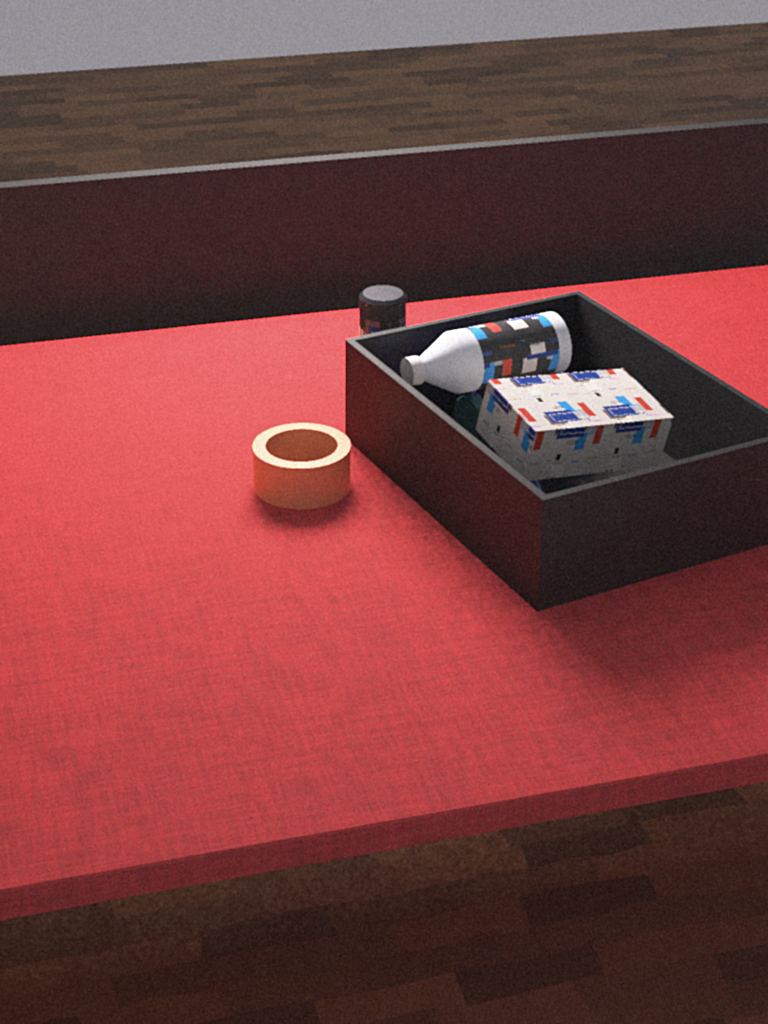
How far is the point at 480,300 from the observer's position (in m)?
2.335

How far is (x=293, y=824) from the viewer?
141.3 centimetres

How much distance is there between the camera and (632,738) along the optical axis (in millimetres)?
1514

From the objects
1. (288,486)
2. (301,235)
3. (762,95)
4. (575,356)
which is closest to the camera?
(288,486)

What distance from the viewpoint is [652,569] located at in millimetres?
1733

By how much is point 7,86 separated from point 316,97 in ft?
3.390

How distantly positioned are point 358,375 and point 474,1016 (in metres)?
0.909

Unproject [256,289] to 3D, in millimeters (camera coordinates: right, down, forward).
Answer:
(-166, -289, 2338)

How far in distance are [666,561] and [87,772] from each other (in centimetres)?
60.4

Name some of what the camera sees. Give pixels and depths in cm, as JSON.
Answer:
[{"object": "box", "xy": [573, 423], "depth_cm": 174.7}]

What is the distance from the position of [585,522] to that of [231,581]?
344 millimetres

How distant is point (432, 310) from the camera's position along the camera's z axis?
2.306m

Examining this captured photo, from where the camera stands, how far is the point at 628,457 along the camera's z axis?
70.94 inches

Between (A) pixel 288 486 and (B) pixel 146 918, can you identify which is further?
(B) pixel 146 918

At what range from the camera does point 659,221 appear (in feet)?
8.048

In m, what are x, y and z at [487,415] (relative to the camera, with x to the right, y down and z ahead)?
(0.103, -0.096, 1.794)

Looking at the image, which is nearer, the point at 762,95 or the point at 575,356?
the point at 575,356

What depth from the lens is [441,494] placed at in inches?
71.20
